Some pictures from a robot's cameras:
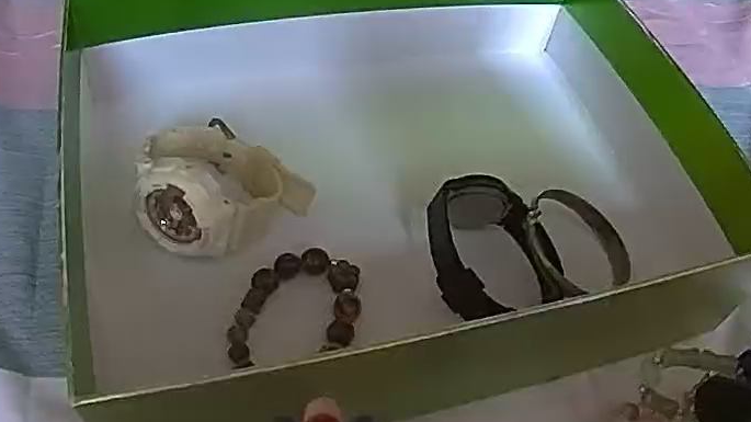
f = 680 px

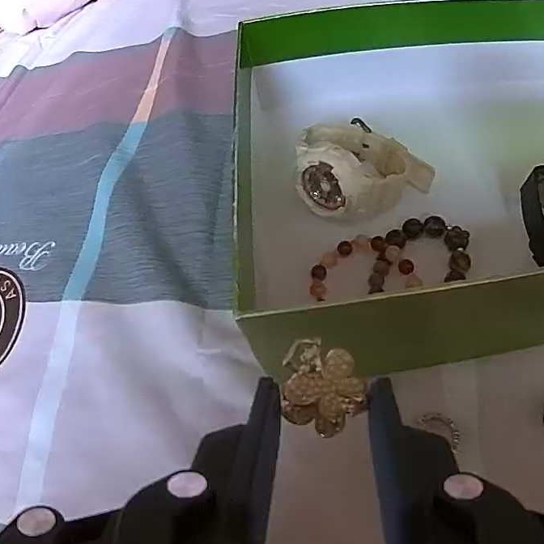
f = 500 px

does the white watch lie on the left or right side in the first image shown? left
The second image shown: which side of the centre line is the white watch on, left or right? right
